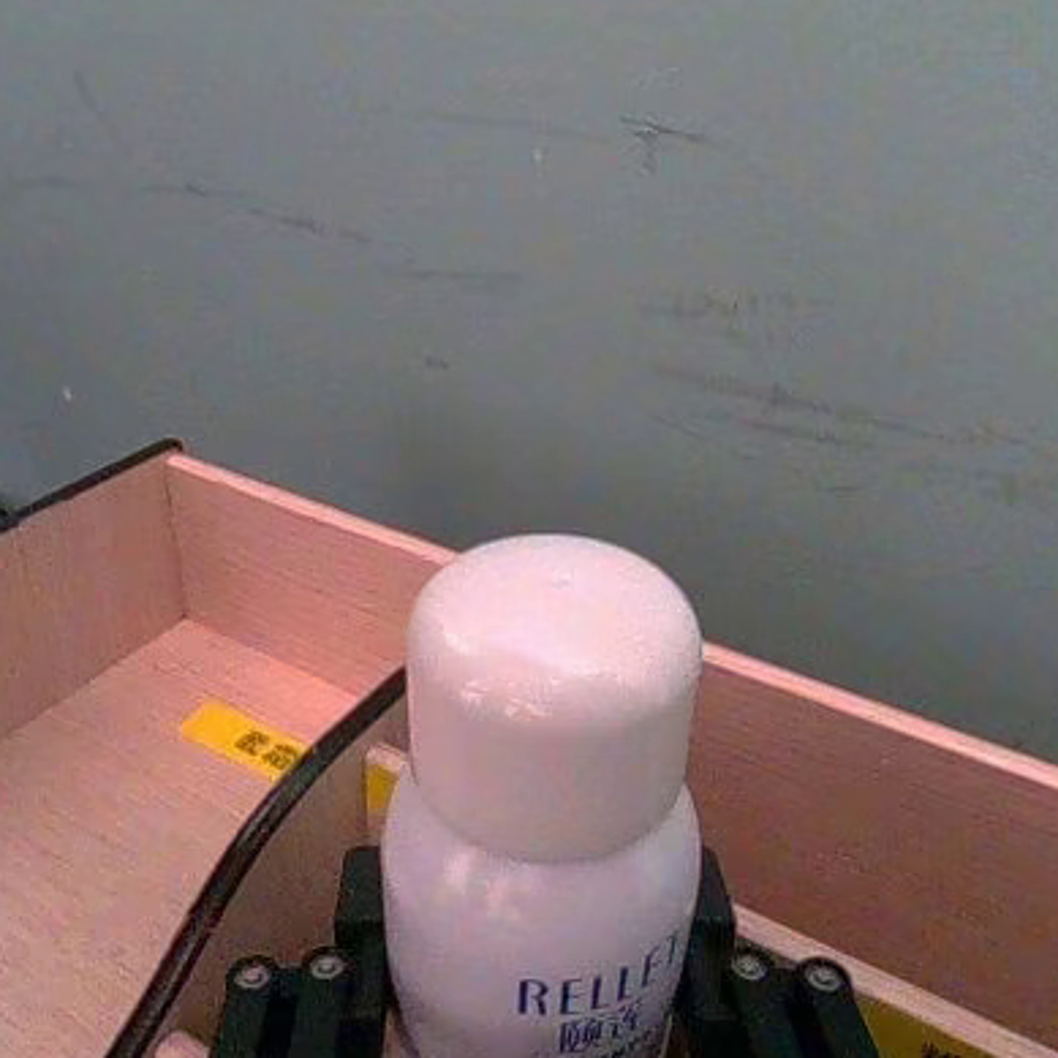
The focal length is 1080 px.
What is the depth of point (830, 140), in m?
0.236
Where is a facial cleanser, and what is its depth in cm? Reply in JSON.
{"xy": [542, 792], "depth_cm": 11.4}
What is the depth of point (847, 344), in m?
0.254
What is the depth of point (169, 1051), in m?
0.178
